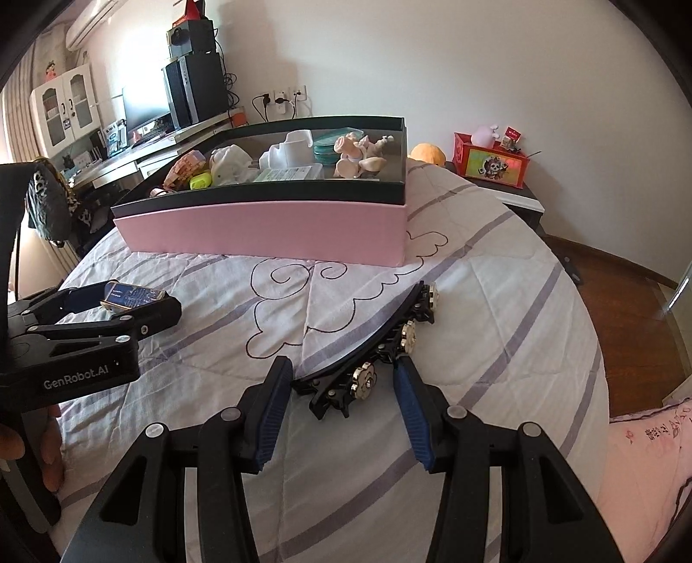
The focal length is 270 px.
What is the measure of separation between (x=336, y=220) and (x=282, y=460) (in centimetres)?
13.3

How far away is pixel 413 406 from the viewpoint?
8.6 centimetres

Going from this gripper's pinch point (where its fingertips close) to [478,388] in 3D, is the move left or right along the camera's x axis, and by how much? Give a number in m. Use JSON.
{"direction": "right", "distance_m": 0.065}

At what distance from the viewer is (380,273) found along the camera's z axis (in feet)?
0.56

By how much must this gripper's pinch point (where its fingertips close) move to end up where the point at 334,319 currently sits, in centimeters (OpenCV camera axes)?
(-0.4, -2.4, 1.8)

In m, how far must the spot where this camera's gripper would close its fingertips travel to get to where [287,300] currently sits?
0.06

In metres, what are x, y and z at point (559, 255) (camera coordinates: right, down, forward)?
(1.333, -0.254, 1.211)

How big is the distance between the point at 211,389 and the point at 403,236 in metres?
0.14

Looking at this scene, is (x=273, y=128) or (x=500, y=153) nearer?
(x=273, y=128)

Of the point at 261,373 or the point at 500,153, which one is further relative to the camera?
the point at 500,153

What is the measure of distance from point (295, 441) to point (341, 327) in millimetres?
65

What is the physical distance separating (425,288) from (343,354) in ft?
0.19

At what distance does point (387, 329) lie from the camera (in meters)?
0.12

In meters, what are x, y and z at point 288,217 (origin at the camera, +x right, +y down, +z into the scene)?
(-0.034, -0.050, 0.163)

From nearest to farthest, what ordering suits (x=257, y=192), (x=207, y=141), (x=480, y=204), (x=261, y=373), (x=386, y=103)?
(x=261, y=373) → (x=257, y=192) → (x=480, y=204) → (x=207, y=141) → (x=386, y=103)

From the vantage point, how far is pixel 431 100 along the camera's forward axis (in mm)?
945

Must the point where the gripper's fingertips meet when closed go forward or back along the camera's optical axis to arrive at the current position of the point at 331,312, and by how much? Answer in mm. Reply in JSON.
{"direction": "forward", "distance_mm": 22}

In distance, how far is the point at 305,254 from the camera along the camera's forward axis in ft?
0.60

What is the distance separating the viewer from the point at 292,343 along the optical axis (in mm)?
139

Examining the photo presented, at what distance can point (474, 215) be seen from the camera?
0.690 feet

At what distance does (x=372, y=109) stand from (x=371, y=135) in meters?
1.01

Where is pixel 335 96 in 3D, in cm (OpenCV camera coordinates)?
(-2.7, -97.0, 102.6)

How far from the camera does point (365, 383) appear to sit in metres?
0.11

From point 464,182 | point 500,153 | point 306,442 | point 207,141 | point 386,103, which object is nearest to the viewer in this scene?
point 306,442

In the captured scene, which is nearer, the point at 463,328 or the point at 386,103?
the point at 463,328

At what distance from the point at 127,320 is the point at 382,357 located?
131 mm

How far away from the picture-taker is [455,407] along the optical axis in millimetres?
77
